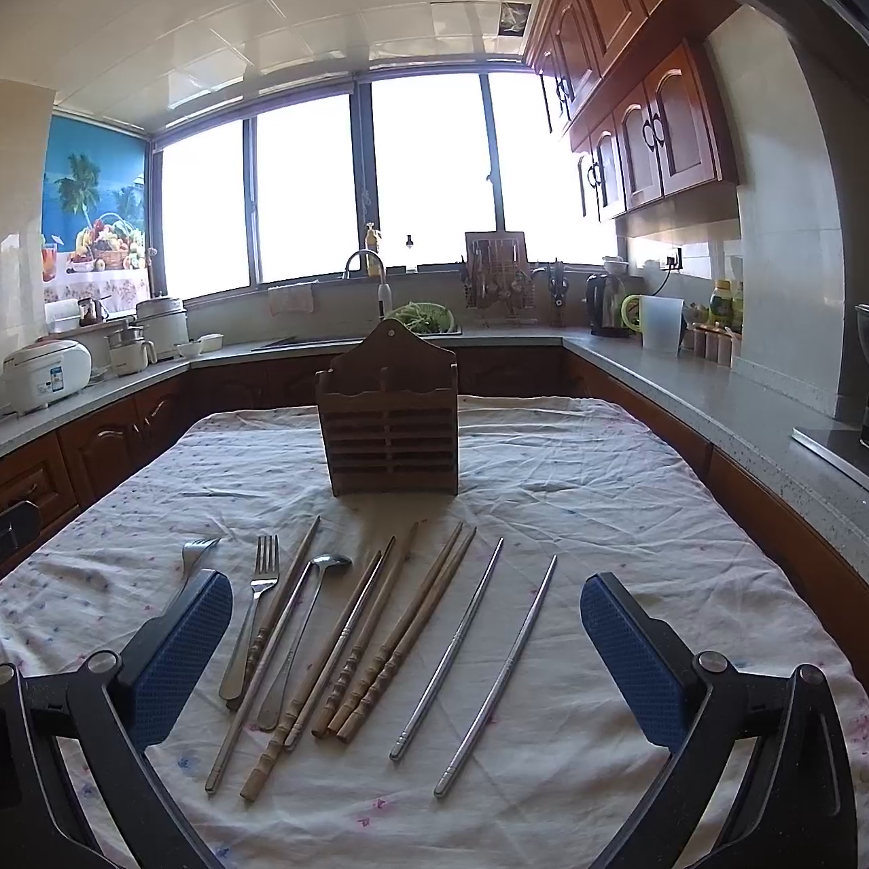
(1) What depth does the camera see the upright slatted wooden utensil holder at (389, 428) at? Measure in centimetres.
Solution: About 43 centimetres
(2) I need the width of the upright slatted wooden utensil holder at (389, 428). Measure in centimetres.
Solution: About 14 centimetres
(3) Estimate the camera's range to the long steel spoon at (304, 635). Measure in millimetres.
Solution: About 265 millimetres
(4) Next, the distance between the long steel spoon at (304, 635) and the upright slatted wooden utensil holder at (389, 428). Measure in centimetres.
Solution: About 23 centimetres
